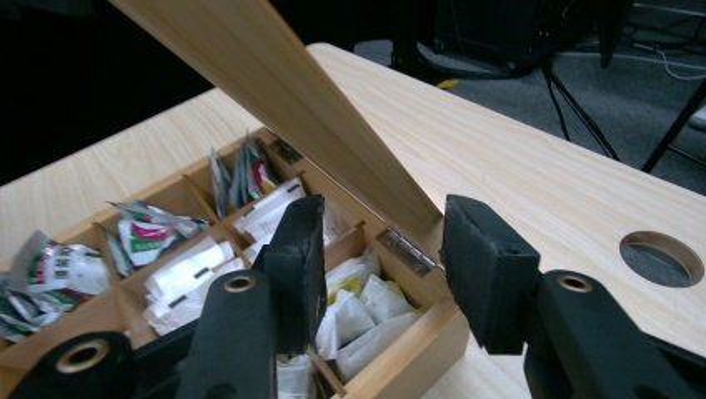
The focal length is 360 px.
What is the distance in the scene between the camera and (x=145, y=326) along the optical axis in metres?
0.211

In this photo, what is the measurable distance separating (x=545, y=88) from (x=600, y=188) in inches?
56.30

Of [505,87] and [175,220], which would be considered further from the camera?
[505,87]

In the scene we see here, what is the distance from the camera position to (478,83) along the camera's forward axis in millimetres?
1627

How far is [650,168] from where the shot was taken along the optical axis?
1000mm

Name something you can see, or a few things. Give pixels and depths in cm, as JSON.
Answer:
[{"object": "worktop", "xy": [535, 158], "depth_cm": 35.5}, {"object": "sachets", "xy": [188, 275], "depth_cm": 23.1}]

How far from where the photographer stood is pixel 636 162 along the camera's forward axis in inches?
46.54

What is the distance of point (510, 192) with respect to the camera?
0.329m

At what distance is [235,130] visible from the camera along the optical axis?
46.0cm

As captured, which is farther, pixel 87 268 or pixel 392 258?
pixel 87 268

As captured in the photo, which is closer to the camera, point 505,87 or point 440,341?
point 440,341

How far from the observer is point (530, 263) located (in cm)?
6.8

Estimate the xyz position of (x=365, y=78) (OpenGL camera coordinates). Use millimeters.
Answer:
(18, 169, -508)

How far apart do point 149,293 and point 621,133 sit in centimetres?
154.4

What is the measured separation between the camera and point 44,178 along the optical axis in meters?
0.442

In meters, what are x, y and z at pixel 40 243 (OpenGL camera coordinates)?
(-0.209, -0.030, -0.241)

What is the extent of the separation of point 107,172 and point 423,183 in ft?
1.229

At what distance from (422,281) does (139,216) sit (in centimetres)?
20.7
